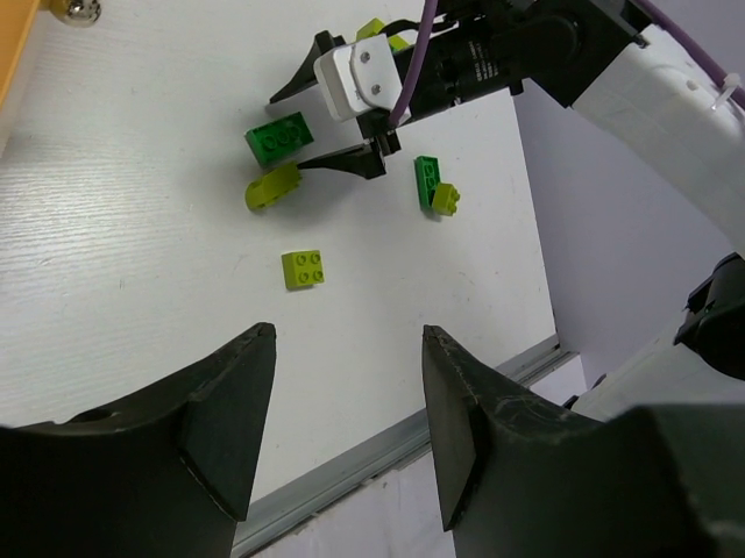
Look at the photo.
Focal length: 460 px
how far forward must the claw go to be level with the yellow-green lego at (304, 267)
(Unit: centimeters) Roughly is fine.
About 20 centimeters along the axis.
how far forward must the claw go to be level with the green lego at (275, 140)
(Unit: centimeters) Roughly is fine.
About 29 centimeters along the axis.
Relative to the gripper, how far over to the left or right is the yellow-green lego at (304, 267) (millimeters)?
That's 51 millimeters left.
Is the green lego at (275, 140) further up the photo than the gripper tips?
Yep.
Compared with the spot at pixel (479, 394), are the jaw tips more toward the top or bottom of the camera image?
The jaw tips are nearer the top of the camera image than the spot at pixel (479, 394).
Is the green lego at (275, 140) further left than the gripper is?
yep
